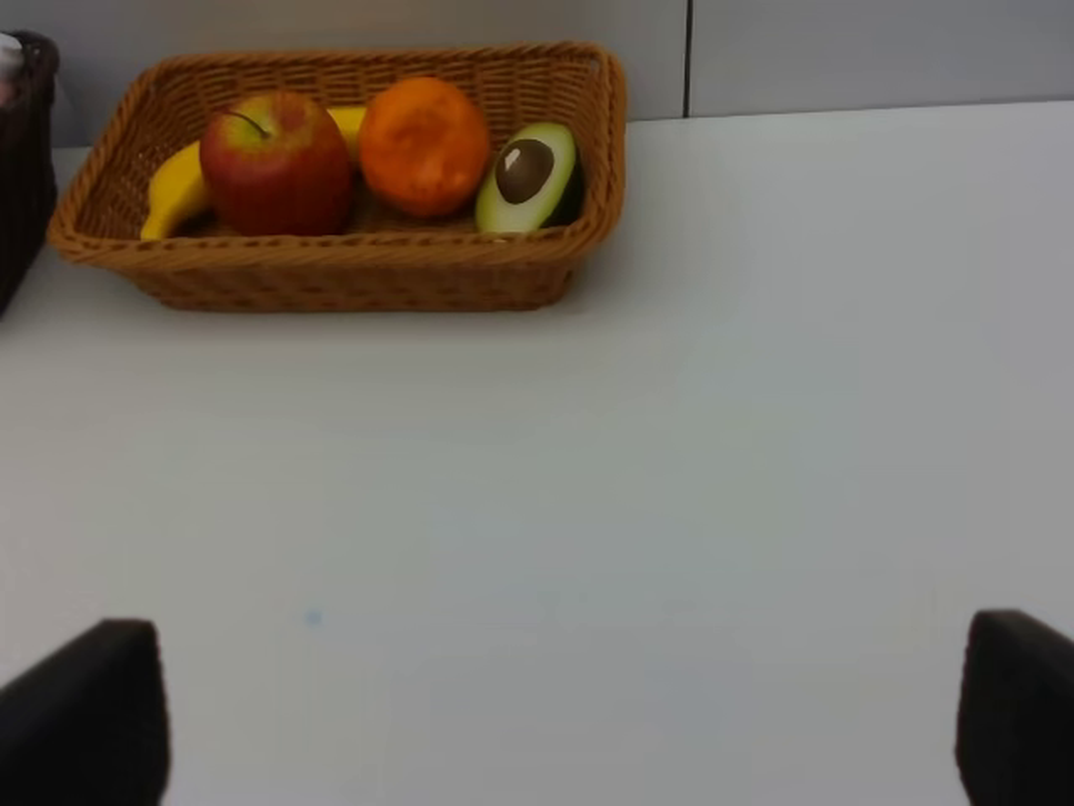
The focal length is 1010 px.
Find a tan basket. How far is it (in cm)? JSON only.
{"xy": [353, 279], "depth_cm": 52.1}
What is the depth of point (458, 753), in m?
0.388
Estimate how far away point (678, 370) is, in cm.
51.3
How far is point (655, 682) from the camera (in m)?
0.401
